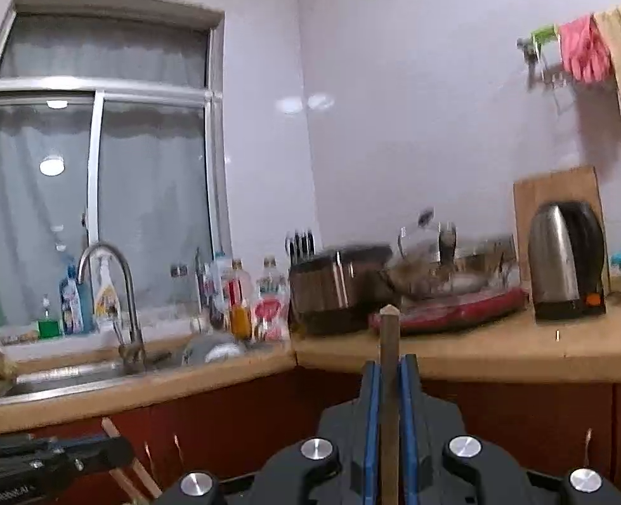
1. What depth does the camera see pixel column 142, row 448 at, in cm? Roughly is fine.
68 cm
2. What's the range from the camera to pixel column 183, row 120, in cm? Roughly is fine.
173 cm
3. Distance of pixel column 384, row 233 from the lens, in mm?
1465 mm
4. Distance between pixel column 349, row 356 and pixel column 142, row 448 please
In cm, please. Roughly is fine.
49 cm
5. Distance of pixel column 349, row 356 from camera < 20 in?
no
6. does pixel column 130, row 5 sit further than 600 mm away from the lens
yes
